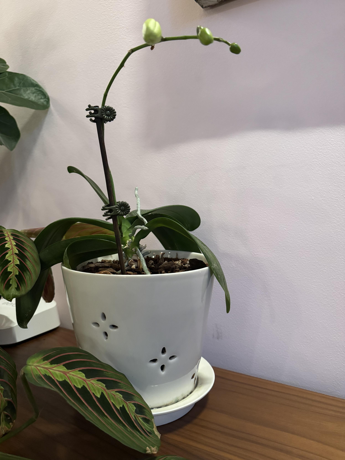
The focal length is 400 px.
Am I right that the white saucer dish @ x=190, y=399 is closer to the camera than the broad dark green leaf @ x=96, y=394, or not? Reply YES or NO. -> NO.
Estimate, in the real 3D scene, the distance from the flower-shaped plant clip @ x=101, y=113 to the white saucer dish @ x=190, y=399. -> 28.7 centimeters.
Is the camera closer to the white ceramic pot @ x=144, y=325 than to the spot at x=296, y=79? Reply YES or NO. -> YES.
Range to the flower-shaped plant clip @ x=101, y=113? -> 34.4 centimeters.
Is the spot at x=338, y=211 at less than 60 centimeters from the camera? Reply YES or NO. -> YES.
